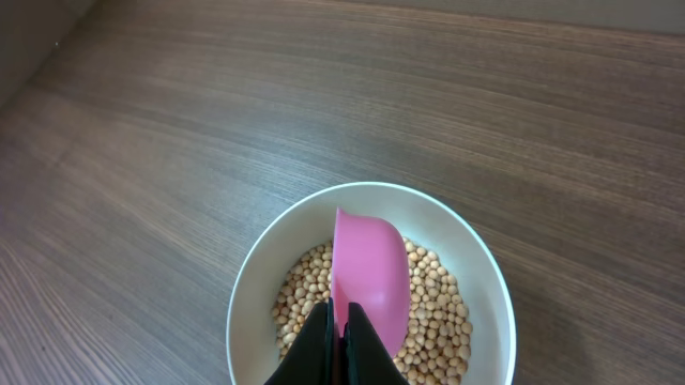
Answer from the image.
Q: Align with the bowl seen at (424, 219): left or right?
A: right
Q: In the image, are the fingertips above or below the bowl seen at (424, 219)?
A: below
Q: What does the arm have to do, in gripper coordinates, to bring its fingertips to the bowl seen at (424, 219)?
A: right 2.2in, down 1.6in, forward 5.1in
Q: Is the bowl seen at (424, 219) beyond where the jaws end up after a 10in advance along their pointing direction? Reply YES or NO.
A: NO
